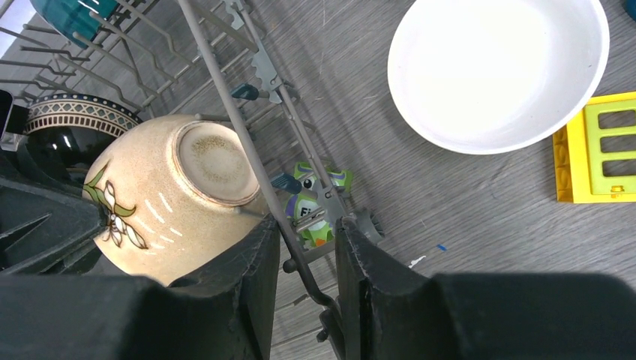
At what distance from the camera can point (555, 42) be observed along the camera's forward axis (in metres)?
0.187

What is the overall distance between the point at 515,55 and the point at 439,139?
2.84 inches

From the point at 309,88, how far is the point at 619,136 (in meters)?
0.224

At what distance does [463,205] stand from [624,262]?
102mm

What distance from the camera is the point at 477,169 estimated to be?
244 mm

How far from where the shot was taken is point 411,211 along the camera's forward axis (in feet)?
0.863

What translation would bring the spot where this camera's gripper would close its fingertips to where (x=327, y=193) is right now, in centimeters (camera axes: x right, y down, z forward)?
(1.1, -1.2, 5.5)

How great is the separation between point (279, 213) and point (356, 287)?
7.2 centimetres

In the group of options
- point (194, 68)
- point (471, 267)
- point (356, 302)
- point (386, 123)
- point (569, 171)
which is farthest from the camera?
point (194, 68)

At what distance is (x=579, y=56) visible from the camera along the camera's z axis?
17.7 centimetres

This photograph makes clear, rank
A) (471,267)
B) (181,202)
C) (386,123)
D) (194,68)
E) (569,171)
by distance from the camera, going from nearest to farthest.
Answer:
1. (181,202)
2. (569,171)
3. (471,267)
4. (386,123)
5. (194,68)

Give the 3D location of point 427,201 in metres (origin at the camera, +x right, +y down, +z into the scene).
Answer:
(0.090, 0.014, 0.259)

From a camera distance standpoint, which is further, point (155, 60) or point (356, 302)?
point (155, 60)

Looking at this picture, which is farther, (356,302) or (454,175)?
(454,175)

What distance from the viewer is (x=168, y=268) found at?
0.591ft

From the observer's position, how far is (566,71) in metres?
0.181

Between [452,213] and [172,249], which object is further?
[452,213]

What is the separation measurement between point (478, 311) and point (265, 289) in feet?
0.228

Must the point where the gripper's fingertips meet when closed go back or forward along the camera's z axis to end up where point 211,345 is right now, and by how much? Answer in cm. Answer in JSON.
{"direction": "back", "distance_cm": 9.5}

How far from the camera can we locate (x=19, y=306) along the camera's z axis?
3.2 centimetres

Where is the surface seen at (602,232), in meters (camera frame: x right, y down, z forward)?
(0.193, 0.033, 0.214)

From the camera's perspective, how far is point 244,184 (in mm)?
202

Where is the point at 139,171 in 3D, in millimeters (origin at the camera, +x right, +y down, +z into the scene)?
(-97, -7, 180)

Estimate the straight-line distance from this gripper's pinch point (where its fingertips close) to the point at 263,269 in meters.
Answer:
0.061

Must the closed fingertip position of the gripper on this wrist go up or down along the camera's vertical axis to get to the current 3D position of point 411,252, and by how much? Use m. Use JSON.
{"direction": "down", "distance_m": 0.037}

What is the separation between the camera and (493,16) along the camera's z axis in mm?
199

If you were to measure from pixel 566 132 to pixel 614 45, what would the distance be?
0.249ft
